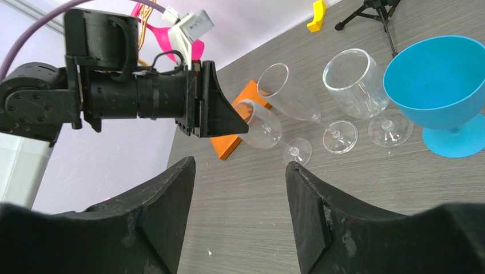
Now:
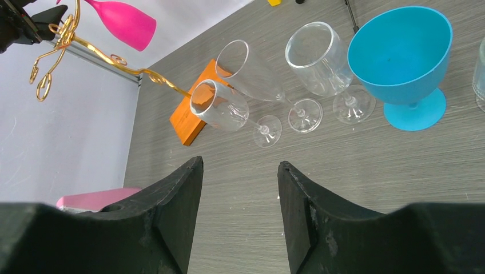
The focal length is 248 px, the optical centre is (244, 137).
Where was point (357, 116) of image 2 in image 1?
[393, 139]
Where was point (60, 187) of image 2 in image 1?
[106, 189]
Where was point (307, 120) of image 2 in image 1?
[341, 141]
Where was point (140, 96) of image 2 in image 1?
hidden
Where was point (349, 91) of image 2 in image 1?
[386, 115]
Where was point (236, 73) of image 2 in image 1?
[275, 93]
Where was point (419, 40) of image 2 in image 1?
[459, 67]
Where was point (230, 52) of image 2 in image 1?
[270, 74]
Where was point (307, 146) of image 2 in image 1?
[341, 167]
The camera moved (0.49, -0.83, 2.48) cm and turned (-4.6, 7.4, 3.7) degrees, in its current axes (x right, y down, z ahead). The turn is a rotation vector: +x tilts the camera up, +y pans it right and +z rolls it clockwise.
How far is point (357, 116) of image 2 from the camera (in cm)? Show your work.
Same point in image 1: (393, 139)
Lens distortion: small
With the camera's turn undone = (393, 139) rotated by (4.6, -7.4, -3.7) degrees = (352, 112)
Parallax in x = 352 - 357 = -5 px, too small to triangulate
Estimated depth ~ 39.9 cm
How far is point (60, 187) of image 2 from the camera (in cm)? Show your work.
Same point in image 1: (106, 189)
Lens distortion: small
With the camera's turn undone = (106, 189) rotated by (4.6, -7.4, -3.7) degrees = (67, 182)
Parallax in x = 67 - 60 = 7 px, too small to triangulate
Estimated depth ~ 73.9 cm
